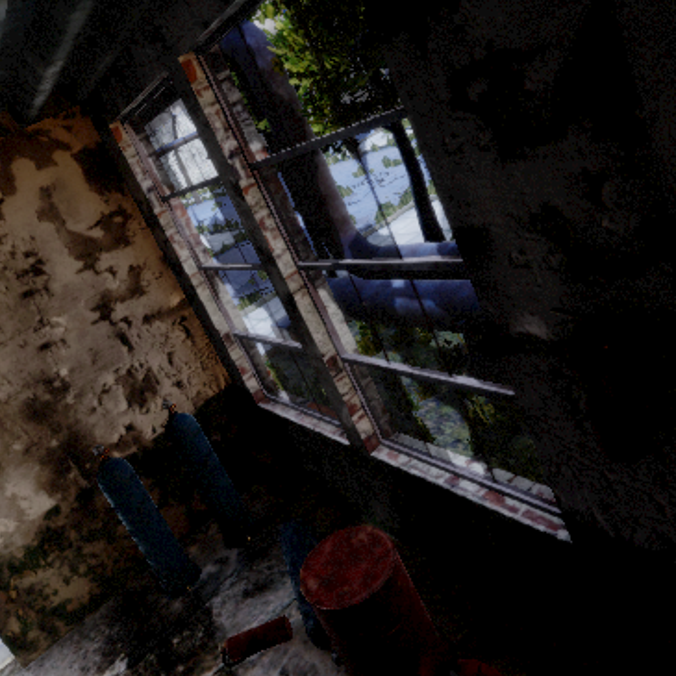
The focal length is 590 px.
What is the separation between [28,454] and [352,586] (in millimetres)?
3594

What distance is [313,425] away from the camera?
5.48m

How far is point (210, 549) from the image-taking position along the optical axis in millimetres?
6203

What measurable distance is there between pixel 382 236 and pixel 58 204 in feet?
33.3

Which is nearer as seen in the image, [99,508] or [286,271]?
[286,271]

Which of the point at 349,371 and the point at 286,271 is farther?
the point at 349,371

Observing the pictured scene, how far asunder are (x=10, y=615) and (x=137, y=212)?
411 cm

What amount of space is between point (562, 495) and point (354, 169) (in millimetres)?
25554

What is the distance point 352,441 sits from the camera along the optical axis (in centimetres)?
485

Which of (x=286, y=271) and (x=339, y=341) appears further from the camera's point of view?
(x=339, y=341)

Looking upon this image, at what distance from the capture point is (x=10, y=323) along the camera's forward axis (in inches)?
208

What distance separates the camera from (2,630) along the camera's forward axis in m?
5.53

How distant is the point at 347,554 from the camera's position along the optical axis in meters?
3.86

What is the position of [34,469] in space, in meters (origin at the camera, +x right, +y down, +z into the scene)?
(-2.94, 1.26, 5.53)

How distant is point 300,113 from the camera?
878 cm

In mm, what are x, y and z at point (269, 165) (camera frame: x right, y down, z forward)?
(-481, -1197, 3999)

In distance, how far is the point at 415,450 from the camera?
4.45 meters

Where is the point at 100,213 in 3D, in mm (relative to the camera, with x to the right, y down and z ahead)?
(-2373, -1245, 5628)

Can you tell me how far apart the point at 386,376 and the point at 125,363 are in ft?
10.8

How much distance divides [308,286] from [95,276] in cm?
264

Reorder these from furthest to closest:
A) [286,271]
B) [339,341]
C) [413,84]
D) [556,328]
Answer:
[339,341]
[286,271]
[556,328]
[413,84]

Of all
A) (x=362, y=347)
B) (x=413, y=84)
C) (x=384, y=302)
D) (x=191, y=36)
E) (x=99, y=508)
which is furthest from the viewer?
(x=362, y=347)

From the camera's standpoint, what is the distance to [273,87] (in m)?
8.51
